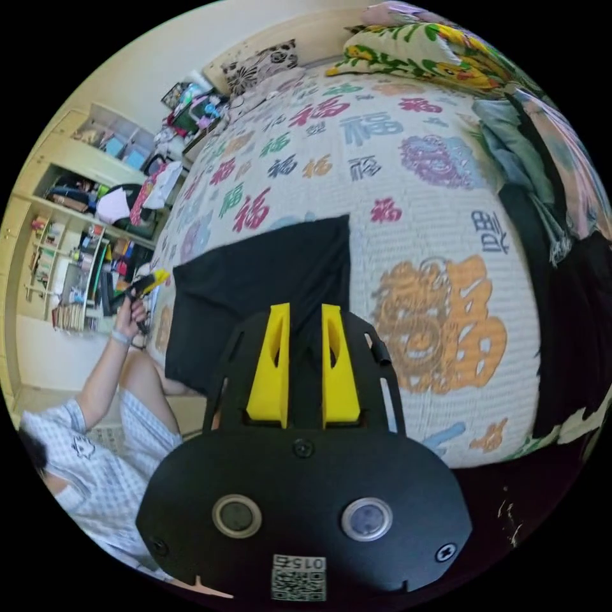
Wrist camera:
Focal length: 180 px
Input: The surface at [149, 305]: more than 89 centimetres from the lens or not?
Output: No.
Input: Is the surface at [340, 179] nearer the camera than the surface at [423, 322], or is it the reverse?
Output: The surface at [423, 322].
Input: Check the photo: how much farther is the surface at [196, 190] than the surface at [418, 252]?
Output: 35.0 centimetres.
Input: I'd like the distance from the camera to the surface at [330, 236].
Output: 23.2 centimetres.
